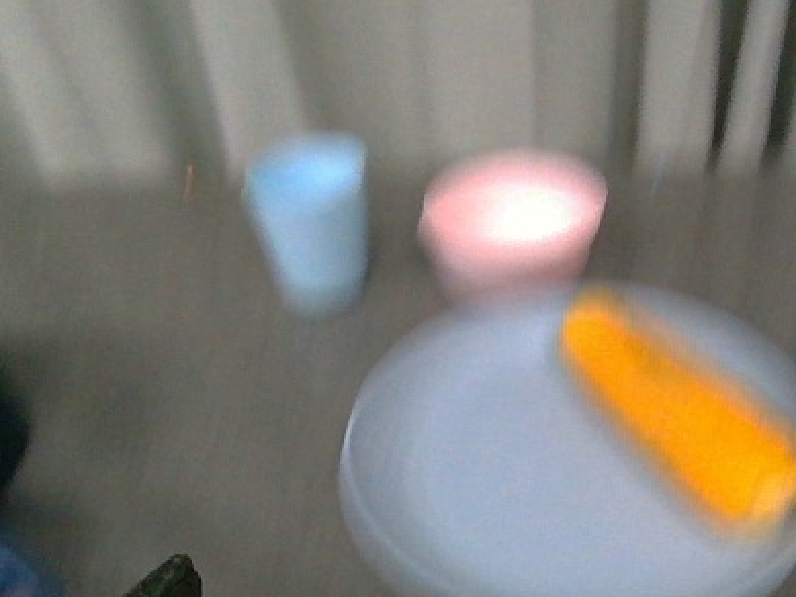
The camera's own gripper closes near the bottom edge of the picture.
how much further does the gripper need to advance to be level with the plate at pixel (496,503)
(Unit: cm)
21.2 centimeters in the pointing direction.
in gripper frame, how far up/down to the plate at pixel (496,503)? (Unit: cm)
The gripper should go 15.4 centimeters down.
